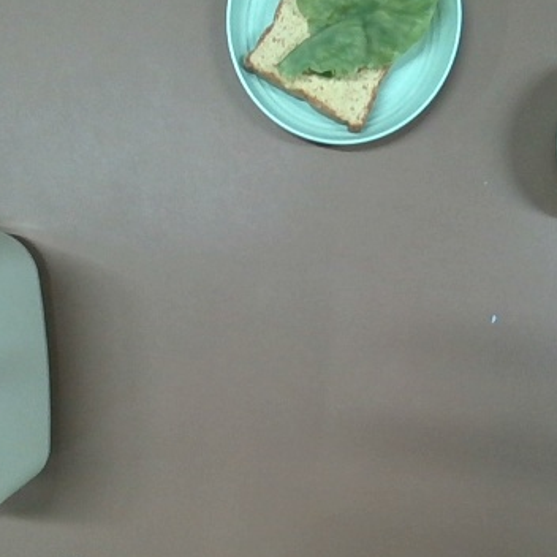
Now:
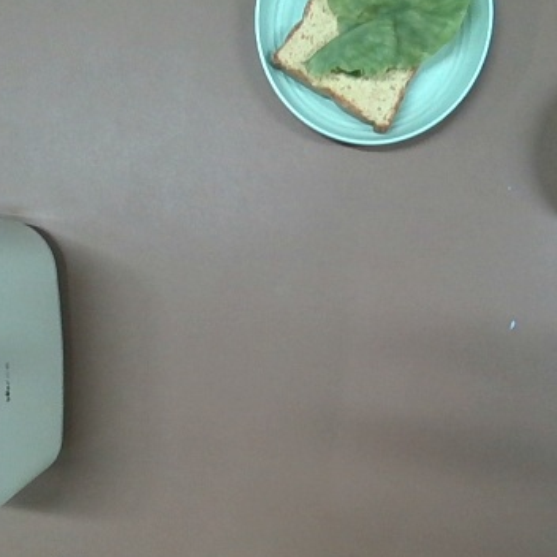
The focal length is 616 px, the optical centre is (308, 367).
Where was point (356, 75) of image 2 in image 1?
[328, 75]
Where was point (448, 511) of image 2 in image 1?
[436, 507]
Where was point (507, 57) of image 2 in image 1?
[478, 54]
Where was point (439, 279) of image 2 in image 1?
[418, 275]
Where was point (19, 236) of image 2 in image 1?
[0, 245]
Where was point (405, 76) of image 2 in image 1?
[377, 75]
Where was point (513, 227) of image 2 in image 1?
[490, 221]
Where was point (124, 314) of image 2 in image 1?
[107, 320]
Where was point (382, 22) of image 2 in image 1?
[351, 23]
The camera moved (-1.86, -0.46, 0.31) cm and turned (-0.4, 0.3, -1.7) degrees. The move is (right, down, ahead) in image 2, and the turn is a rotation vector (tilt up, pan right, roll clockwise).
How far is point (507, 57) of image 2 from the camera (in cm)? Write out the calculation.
In image 1: (478, 54)
Lens distortion: small
Without the rotation = (478, 54) rotated by (0.4, -0.3, 1.7) degrees = (484, 54)
Parallax in x = 484 - 507 = -23 px
Pixels from centre = 484 - 308 = 176 px
Depth = (focal length * move right - pixels from centre * move ahead) / parallax = (616 * (-1.86) - 176 * 0.31) / (-23) = (-1145.76 - 54.56) / (-23) = -1200.32 / (-23) = 52.2 cm
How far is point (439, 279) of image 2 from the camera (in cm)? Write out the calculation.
In image 1: (418, 275)
Lens distortion: small
Without the rotation = (418, 275) rotated by (0.4, -0.3, 1.7) degrees = (418, 274)
Parallax in x = 418 - 439 = -21 px
Pixels from centre = 418 - 308 = 110 px
Depth = (focal length * move right - pixels from centre * move ahead) / parallax = (616 * (-1.86) - 110 * 0.31) / (-21) = (-1145.76 - 34.1) / (-21) = -1179.86 / (-21) = 56.2 cm
